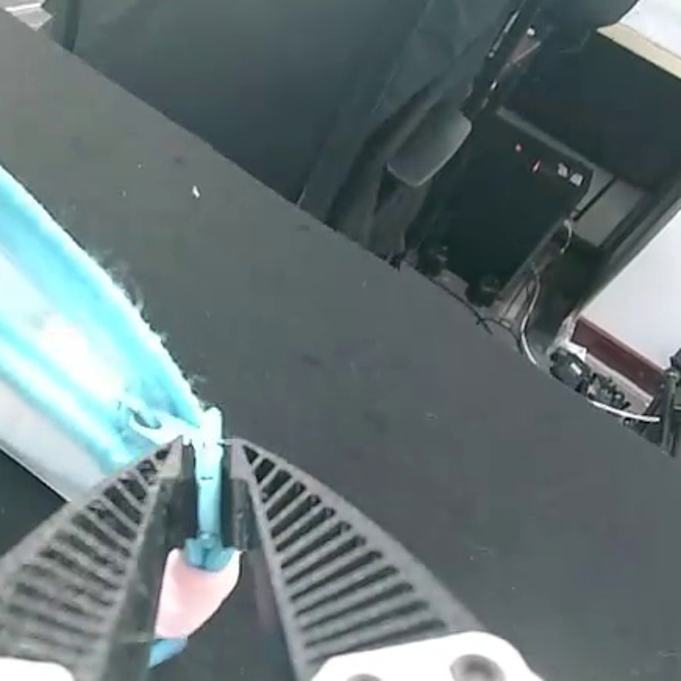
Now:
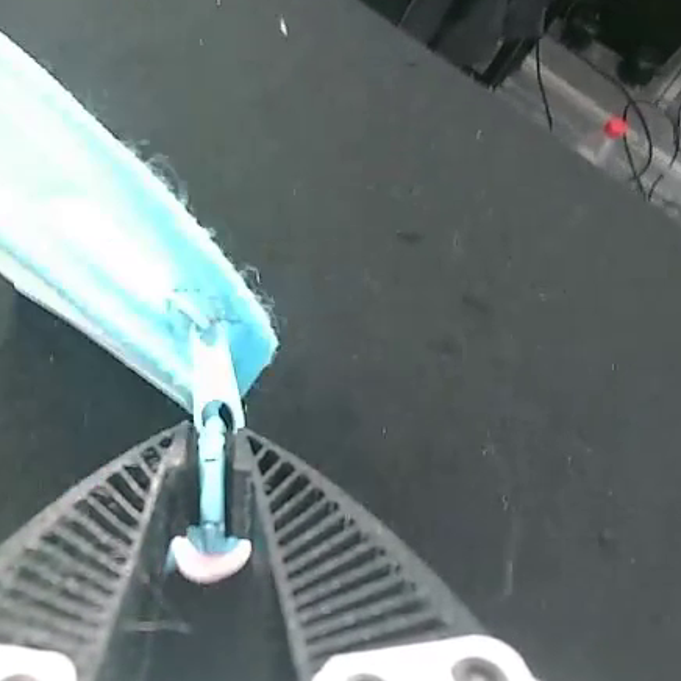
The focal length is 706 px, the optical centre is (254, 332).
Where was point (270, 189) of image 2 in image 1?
[188, 315]
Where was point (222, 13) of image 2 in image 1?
[145, 178]
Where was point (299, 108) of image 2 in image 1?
[212, 254]
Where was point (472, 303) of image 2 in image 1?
[370, 419]
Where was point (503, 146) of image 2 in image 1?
[385, 295]
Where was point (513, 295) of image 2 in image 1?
[404, 414]
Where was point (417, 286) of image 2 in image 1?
[322, 402]
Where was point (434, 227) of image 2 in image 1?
[333, 354]
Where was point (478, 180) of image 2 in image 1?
[367, 320]
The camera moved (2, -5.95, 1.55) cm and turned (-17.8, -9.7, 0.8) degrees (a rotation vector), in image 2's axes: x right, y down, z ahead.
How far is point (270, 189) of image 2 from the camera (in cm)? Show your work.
In image 1: (188, 315)
Lens distortion: small
With the camera's turn undone = (188, 315) rotated by (17.8, 9.7, -0.8) degrees = (307, 86)
Parallax in y = 86 − 189 = -103 px
Pixels from centre = 86 − 332 = -246 px
Depth = (focal length × move down − pixels from centre × move ahead) / parallax = (706 × (-5.95) − (-246) × 1.55) / (-103) = (-4200.7 − (-381.3)) / (-103) = -3819.4 / (-103) = 37.1 cm
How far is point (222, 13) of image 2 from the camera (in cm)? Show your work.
In image 1: (145, 178)
Lens distortion: small
With the camera's turn undone = (145, 178) rotated by (17.8, 9.7, -0.8) degrees = (256, -73)
Parallax in y = -73 − 13 = -86 px
Pixels from centre = -73 − 332 = -405 px
Depth = (focal length × move down − pixels from centre × move ahead) / parallax = (706 × (-5.95) − (-405) × 1.55) / (-86) = (-4200.7 − (-627.75)) / (-86) = -3572.95 / (-86) = 41.5 cm
